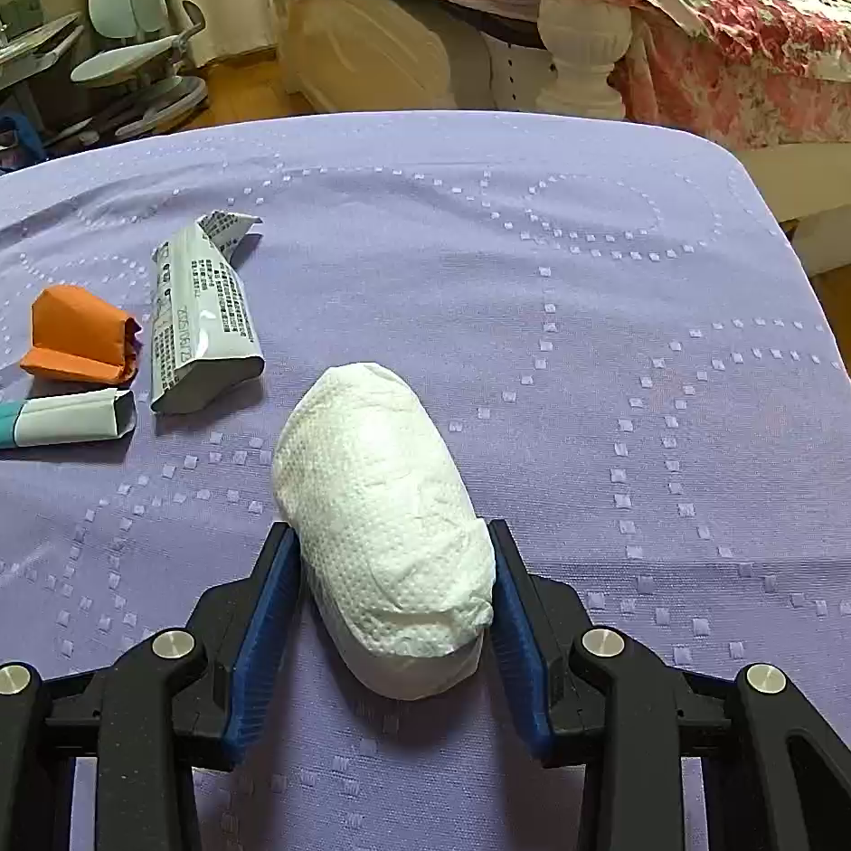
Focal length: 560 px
> farther from camera: the white crumpled paper wad at x=381, y=488 or the desk chair at x=137, y=45?
the desk chair
> What distance separates the orange folded paper at x=78, y=339 from the silver printed packet at x=204, y=326, in mm?
57 millimeters
> Which has the lower depth value, the orange folded paper at x=78, y=339 or the bed at x=706, y=18?
the orange folded paper
> 15 millimeters: is the white crumpled paper wad at x=381, y=488 wider than that?
yes
